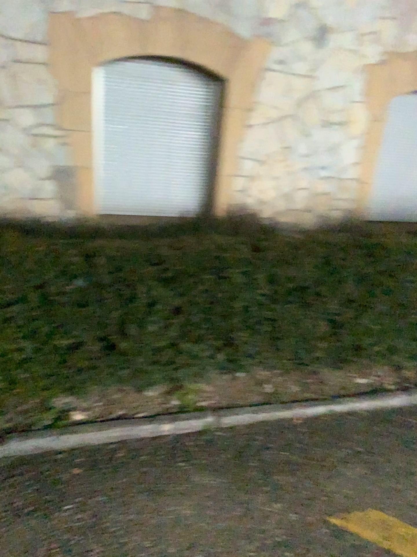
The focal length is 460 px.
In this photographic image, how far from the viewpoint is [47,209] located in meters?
4.57

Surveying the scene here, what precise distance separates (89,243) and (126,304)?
293 mm

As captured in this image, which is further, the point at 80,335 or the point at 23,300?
the point at 80,335

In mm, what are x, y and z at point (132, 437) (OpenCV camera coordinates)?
(-324, 710, 1981)

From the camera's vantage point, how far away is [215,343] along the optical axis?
205 centimetres

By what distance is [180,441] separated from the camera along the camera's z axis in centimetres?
200

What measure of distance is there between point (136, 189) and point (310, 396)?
3185 millimetres

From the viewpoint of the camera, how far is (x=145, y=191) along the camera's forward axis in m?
4.87

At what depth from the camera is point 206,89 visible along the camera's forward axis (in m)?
4.76

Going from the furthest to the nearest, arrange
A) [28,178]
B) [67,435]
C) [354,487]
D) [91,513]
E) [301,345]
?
[28,178], [301,345], [67,435], [354,487], [91,513]

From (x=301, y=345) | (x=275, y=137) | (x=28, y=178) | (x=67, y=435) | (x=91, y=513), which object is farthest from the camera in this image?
(x=275, y=137)

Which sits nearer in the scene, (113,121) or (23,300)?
(23,300)

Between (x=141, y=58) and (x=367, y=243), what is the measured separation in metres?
3.22

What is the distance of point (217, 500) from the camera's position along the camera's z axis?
1.74 meters

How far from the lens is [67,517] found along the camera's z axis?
64.1 inches

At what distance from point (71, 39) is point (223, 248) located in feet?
10.6

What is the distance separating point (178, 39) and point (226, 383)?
11.7ft

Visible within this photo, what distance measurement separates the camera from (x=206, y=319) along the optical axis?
200cm

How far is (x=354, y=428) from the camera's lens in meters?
2.16

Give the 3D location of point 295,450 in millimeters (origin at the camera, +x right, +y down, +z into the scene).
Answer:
(383, 776, 2006)

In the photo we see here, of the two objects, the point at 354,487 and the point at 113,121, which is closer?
the point at 354,487

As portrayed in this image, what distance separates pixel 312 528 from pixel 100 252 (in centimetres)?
130

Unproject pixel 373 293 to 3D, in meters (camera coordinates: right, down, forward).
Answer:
(0.78, 0.10, 2.15)
